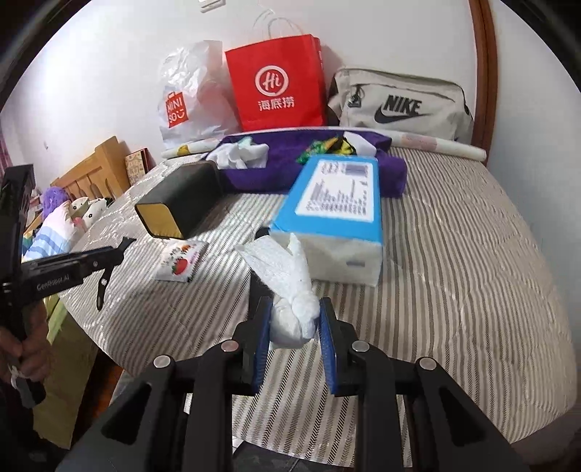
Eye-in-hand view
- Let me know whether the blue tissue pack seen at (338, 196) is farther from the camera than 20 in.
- No.
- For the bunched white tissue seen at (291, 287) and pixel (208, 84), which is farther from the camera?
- Pixel (208, 84).
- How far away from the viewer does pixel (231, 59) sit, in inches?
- 16.1 in.
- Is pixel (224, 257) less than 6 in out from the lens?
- No.
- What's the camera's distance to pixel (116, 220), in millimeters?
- 366 mm.
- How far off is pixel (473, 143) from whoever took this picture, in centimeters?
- 48.4 cm.
